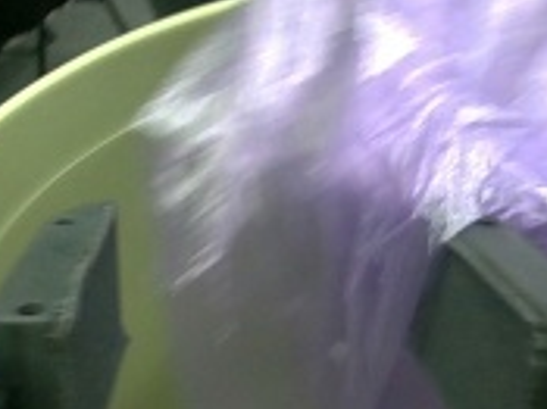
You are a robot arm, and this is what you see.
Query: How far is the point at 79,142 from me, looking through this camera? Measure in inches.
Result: 9.5
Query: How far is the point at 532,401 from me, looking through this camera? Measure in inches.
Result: 3.0
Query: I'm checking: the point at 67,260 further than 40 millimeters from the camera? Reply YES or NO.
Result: YES
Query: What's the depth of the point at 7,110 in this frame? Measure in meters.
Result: 0.220
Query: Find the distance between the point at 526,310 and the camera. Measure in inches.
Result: 3.1
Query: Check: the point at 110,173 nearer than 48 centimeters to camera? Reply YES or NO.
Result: YES
